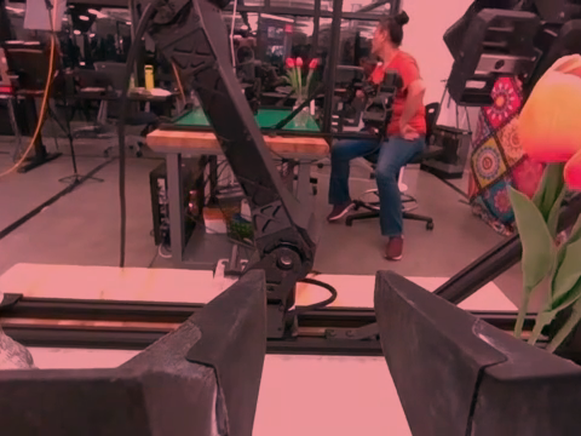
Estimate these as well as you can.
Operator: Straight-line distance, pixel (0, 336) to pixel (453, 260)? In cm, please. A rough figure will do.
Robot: 259 centimetres
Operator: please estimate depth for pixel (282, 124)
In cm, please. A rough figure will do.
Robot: 183 centimetres
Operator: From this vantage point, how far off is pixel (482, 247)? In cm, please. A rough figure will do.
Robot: 274 centimetres
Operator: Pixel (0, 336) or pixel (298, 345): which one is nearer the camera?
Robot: pixel (0, 336)
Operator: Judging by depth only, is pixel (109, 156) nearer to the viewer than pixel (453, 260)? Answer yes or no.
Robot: no
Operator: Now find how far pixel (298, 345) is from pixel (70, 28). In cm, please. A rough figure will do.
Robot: 424 centimetres
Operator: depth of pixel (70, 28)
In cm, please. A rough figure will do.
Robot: 362 centimetres
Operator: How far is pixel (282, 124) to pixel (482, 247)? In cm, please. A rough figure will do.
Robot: 177 centimetres
